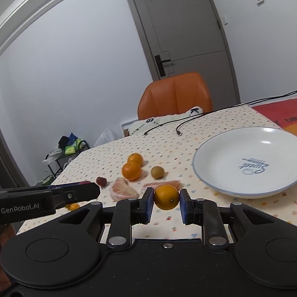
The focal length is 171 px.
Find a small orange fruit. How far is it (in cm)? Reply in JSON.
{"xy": [166, 197], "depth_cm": 12.7}
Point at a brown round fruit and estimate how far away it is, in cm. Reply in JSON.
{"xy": [157, 171], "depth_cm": 34.2}
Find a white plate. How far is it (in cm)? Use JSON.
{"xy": [252, 160], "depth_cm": 29.9}
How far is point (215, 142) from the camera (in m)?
0.34
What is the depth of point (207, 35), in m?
1.48
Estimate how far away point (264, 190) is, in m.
0.23
